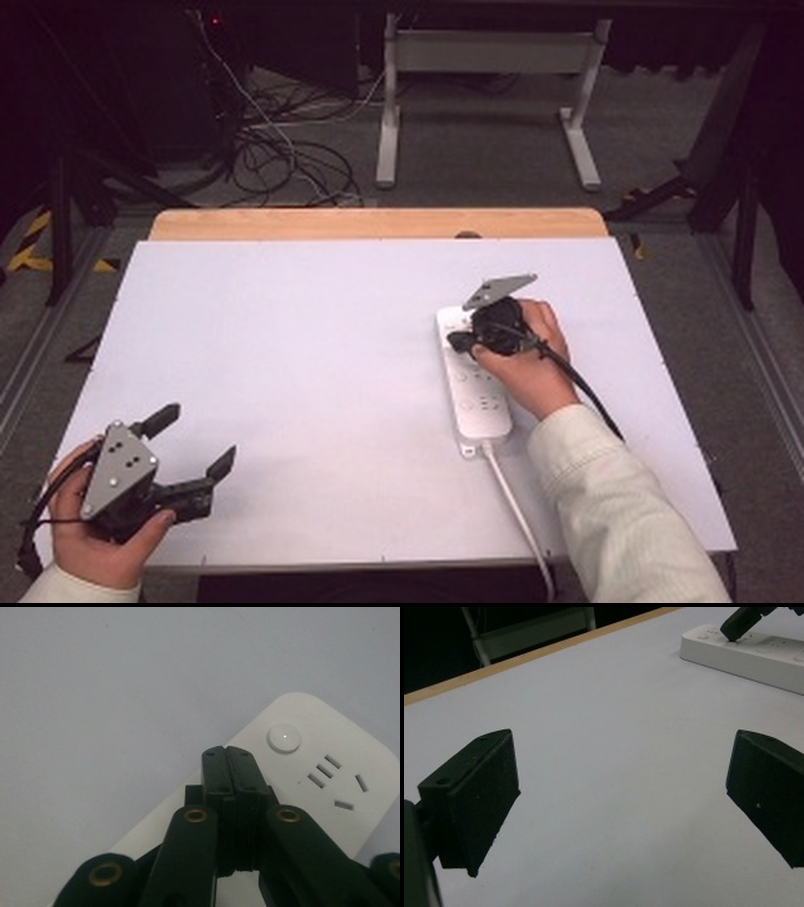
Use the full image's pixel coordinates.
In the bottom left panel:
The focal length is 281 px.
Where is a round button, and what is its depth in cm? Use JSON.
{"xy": [284, 738], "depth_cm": 12.4}
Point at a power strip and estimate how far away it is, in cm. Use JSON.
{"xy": [334, 777], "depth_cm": 11.8}
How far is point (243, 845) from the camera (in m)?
0.074
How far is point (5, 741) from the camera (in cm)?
15.7
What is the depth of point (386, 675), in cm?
18.6
